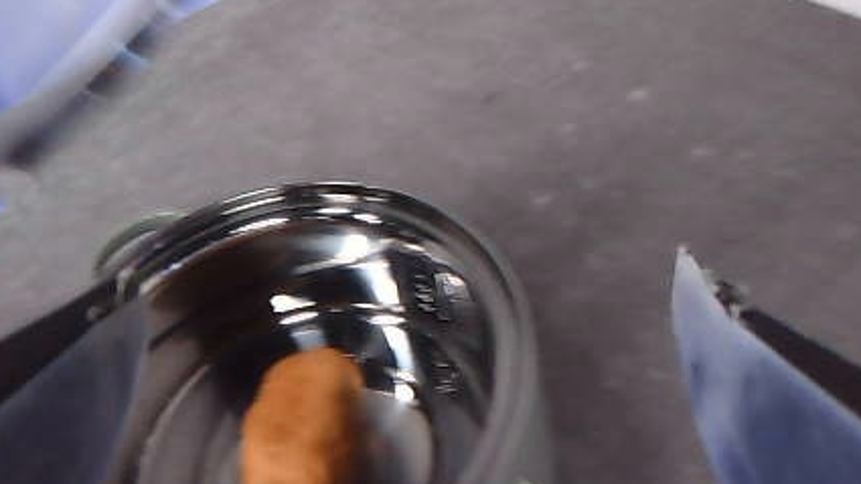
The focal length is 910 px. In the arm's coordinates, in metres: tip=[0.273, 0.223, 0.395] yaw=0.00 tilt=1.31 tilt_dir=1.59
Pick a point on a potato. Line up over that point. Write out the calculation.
Potato: pixel (302, 442)
Going straight down, the gripper lands: below the image
Offset right in the image ≈ -0.070 m
Offset up in the image ≈ 0.163 m
Image right, in the arm's axes = (cos(yaw), sin(yaw)) = (cos(0.00), sin(0.00)) = (1.000, 0.000)
Image up, in the arm's axes = (-sin(yaw), cos(yaw)) = (0.000, 1.000)
Move = offset right × image right + offset up × image up = -0.070 × (1.000, 0.000) + 0.163 × (0.000, 1.000) = (-0.070, 0.163) m
Target = tip + move = (0.273, 0.223) + (-0.070, 0.163) = (0.203, 0.386) m
Distance to move = √((-0.070)² + 0.163²) = 0.177 m
Lined up to begin with (within 0.02 m)? 0.177 ≥ 0.02, so no
